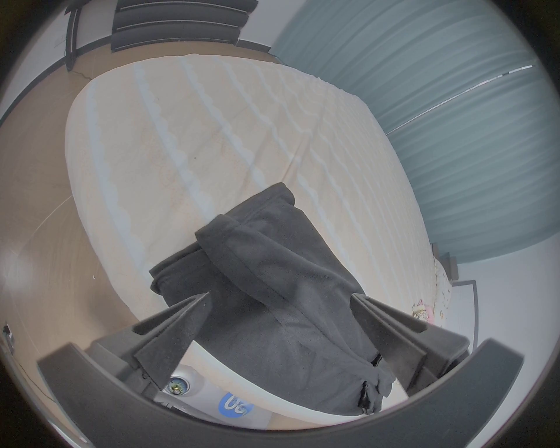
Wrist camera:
### quick q: the point at (397, 152) farther from cam than the point at (237, 331)?
yes

### I'm wondering how far the point at (377, 110) is from the point at (190, 311). [cm] Leave out the unit.
170

### Kindly provide the distance between the point at (287, 321) and the point at (397, 152). [cm] Leave out the unit.
165

